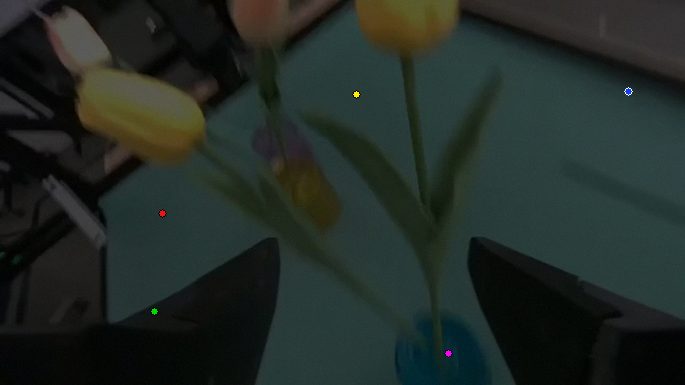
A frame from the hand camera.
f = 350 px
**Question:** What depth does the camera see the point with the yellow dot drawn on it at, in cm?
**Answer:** roughly 56.4 centimetres

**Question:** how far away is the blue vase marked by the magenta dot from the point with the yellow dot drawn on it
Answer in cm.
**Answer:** roughly 42.6 centimetres

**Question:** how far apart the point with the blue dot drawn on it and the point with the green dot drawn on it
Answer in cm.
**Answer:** roughly 49.0 centimetres

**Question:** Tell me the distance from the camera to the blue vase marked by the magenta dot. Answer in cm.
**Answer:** roughly 23.9 centimetres

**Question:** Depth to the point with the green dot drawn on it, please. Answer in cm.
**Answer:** roughly 6.1 centimetres

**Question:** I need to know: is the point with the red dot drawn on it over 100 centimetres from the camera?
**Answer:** no

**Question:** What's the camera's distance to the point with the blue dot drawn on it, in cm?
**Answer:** roughly 38.4 centimetres

